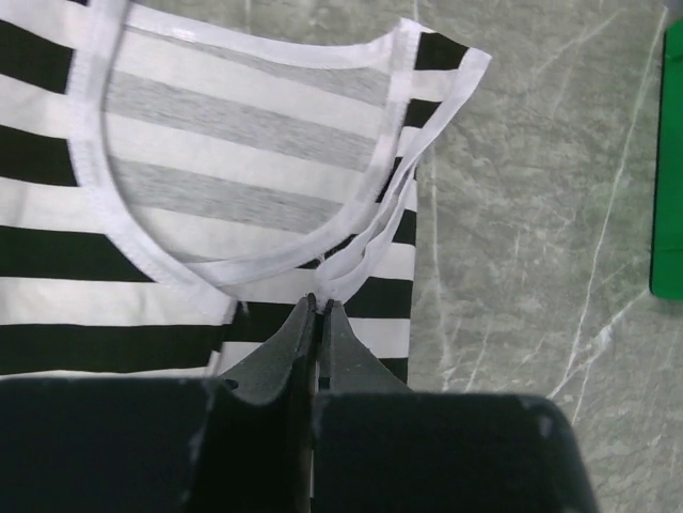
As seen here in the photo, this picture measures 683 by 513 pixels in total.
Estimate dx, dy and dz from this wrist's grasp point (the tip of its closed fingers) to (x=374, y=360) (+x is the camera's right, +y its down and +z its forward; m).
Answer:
(0.013, 0.004, -0.058)

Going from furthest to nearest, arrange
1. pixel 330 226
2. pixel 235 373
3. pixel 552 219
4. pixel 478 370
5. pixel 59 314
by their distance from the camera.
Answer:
pixel 552 219, pixel 478 370, pixel 330 226, pixel 59 314, pixel 235 373

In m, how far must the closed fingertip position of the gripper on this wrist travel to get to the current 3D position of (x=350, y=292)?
0.07

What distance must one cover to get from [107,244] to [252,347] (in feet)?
0.27

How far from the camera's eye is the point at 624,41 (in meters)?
0.32

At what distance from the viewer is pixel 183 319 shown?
0.19 m

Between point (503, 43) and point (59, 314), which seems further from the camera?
point (503, 43)

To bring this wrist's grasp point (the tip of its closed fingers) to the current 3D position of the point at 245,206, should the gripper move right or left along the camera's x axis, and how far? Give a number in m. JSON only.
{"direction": "left", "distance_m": 0.041}

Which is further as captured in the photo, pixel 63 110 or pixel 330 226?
pixel 330 226

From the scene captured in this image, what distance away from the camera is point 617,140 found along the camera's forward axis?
31.2 cm

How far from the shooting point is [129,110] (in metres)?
0.19

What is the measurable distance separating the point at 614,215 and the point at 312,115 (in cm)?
24.1

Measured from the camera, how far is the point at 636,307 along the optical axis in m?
0.32

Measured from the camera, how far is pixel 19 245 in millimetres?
170

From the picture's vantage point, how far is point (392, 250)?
23.6 cm

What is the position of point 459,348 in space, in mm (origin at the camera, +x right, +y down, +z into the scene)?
(73, 55, 255)

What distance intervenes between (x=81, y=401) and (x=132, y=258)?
17.0cm

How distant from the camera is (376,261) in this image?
0.23 metres

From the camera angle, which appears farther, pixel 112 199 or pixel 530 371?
pixel 530 371

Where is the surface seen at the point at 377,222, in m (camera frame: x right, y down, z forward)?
(0.020, -0.020, 0.227)

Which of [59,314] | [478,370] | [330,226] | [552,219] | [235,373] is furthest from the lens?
[552,219]

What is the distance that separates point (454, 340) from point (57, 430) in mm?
243

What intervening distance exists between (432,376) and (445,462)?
229 mm

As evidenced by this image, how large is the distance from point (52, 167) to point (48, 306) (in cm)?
5.9

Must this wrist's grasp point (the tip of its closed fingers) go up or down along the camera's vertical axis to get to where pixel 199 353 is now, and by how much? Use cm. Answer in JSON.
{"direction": "down", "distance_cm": 2.6}

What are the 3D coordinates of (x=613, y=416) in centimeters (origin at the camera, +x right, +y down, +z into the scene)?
(20.3, 11.7, 30.7)

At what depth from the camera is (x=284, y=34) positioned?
0.21 meters
